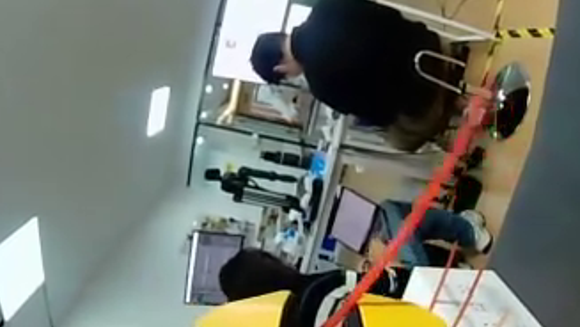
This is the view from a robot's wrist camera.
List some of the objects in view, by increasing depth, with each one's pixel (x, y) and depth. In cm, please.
computer monitor: [353, 215]; 161.9 cm
computer monitor: [210, 253]; 236.1 cm
black tripod: [242, 185]; 414.2 cm

